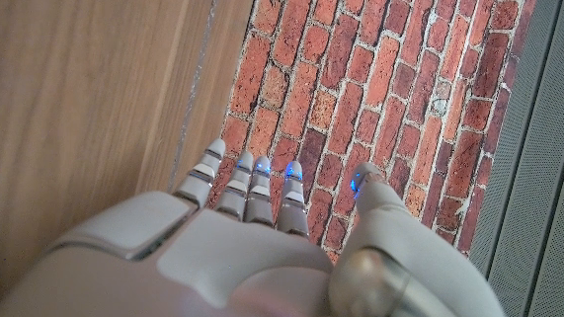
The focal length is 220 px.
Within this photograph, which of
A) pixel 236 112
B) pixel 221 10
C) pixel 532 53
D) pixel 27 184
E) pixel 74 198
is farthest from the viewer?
pixel 532 53

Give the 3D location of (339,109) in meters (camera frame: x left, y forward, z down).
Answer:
(-0.154, 0.598, -0.121)

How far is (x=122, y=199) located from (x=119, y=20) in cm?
12.9

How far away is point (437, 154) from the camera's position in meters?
0.663

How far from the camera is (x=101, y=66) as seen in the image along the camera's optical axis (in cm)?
13.6

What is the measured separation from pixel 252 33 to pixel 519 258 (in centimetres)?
158.4

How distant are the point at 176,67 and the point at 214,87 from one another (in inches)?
6.61

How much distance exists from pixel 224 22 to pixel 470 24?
74.1 cm

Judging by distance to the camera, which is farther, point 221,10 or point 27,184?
point 221,10

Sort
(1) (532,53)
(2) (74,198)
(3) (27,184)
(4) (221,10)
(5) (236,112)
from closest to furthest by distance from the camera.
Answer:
(3) (27,184)
(2) (74,198)
(4) (221,10)
(5) (236,112)
(1) (532,53)

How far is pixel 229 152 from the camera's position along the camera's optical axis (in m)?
0.555

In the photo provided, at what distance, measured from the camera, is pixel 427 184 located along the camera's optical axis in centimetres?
64.8

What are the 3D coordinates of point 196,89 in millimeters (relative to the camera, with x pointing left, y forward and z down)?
(118, 307, -87)

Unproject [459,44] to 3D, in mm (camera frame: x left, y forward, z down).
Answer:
(-525, 667, -309)

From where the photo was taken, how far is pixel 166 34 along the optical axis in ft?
0.662

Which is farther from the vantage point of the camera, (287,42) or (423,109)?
(423,109)

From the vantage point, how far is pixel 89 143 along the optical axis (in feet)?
0.457

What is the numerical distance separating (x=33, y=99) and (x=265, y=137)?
473 mm

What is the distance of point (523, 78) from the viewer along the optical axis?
1.236 meters

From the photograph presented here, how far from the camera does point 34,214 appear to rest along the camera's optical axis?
4.43 inches

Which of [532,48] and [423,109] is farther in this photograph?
[532,48]

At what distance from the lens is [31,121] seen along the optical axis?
102 millimetres

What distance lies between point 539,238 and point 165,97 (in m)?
1.677
